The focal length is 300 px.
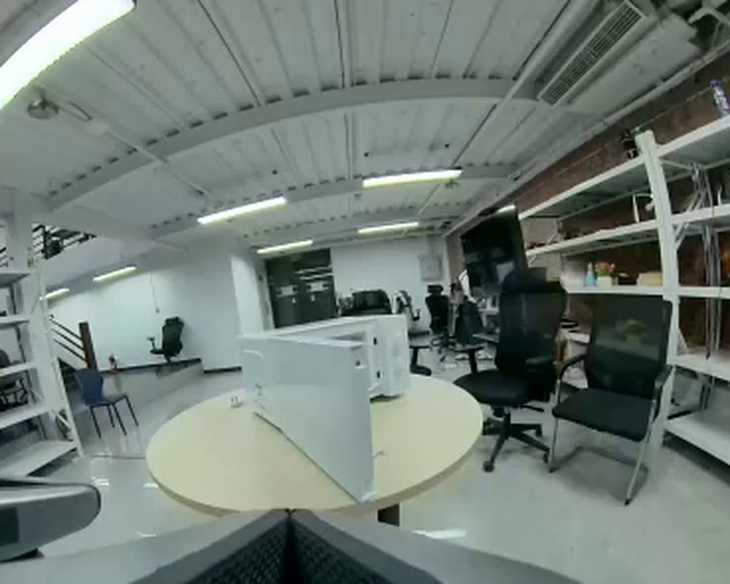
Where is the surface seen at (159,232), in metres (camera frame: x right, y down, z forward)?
(-3.228, -1.117, 4.165)

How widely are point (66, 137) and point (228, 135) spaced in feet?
4.670

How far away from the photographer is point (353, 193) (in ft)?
15.128

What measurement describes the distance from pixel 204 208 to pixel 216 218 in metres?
0.849

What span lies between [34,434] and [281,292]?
4208 mm

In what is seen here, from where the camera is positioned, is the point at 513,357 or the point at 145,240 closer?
the point at 513,357

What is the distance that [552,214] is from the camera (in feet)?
11.045

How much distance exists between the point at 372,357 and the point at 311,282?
14.595 feet

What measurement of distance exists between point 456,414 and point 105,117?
3.064 metres

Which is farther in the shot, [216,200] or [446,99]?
[216,200]

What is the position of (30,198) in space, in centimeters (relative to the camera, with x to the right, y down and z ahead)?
(-339.2, -127.0, 199.3)

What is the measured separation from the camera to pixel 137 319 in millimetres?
4258

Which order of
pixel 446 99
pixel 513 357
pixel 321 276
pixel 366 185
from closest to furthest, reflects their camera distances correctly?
pixel 513 357
pixel 446 99
pixel 366 185
pixel 321 276

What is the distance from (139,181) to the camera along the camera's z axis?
281.0 cm

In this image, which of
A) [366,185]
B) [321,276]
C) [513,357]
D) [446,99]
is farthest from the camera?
[321,276]

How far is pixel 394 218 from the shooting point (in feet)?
18.029

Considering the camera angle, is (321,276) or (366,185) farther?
(321,276)

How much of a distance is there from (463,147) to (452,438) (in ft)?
13.587

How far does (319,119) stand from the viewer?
2883 mm

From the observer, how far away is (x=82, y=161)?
2.078 metres

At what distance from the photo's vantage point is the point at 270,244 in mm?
5136

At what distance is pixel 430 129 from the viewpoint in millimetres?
3419

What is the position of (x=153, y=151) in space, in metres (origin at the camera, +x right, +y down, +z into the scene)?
(-1.911, -1.468, 2.384)
